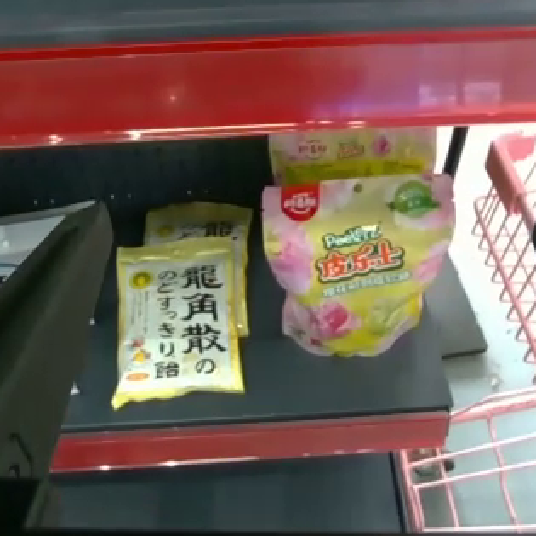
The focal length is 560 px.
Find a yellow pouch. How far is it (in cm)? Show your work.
Location: (179, 354)
Opposite edges: (119, 326), (231, 318)
Apparent span = √((231 - 119)² + (326 - 318)²) = 112 px
Real span ≈ 11.8 cm
Distance from the camera = focal length · real span / apparent span = 560 · 11.8 / 112 = 59.0 cm
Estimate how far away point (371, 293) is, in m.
0.525
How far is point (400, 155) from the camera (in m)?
0.563
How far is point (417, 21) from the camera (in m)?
0.224
